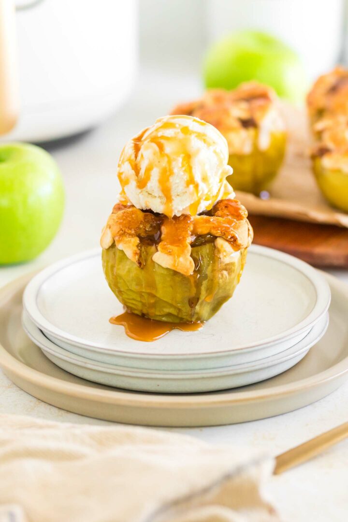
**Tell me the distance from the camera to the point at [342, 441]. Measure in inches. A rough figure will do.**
20 inches

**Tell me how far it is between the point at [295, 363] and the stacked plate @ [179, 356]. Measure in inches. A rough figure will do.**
3 inches

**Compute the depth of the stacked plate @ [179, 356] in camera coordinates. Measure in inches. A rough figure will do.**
20 inches

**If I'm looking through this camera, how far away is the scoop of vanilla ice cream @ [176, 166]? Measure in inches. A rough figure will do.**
21 inches

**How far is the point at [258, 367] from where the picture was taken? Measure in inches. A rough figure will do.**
21 inches

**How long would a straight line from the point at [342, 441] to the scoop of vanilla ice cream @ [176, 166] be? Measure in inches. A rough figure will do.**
6 inches

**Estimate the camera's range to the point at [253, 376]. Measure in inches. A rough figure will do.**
21 inches

